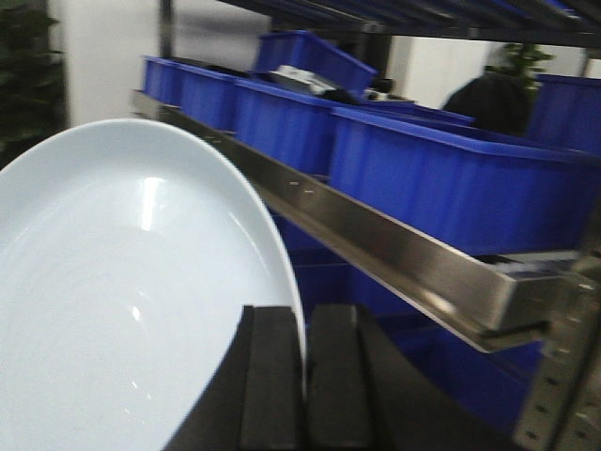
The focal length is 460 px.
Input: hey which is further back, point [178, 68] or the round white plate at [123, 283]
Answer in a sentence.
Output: In this photo, of point [178, 68] and the round white plate at [123, 283], the more distant one is point [178, 68].
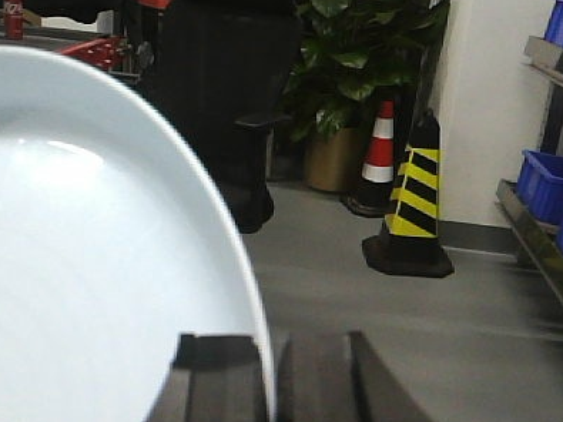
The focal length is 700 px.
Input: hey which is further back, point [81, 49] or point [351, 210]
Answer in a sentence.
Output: In this photo, of point [81, 49] and point [351, 210], the more distant one is point [351, 210].
